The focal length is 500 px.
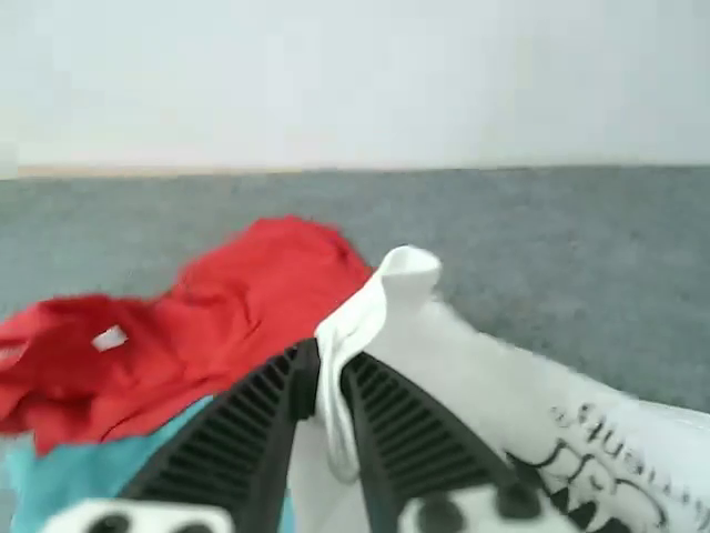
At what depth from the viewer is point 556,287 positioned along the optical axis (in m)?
0.408

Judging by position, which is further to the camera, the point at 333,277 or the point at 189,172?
the point at 189,172

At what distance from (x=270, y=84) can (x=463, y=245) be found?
8.90 inches

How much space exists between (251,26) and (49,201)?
0.281m

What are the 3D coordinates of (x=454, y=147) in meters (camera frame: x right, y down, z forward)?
(0.100, -0.120, 0.497)

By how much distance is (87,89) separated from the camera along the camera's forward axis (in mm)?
472

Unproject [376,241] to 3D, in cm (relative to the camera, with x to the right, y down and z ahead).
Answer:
(2.1, -2.4, 44.9)

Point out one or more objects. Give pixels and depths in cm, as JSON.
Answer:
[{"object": "teal shirt", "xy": [67, 479], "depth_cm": 30.5}, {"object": "red shirt", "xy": [223, 322], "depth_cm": 37.4}]

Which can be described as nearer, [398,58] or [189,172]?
[398,58]

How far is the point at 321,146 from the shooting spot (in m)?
0.509

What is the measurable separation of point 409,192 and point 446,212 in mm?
43

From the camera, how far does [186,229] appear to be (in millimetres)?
476

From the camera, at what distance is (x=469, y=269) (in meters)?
0.424

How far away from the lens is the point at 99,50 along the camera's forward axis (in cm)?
43.7

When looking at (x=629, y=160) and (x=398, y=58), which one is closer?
(x=398, y=58)

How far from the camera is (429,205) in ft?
1.541

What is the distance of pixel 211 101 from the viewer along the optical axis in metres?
0.474

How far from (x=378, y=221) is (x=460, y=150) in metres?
0.117
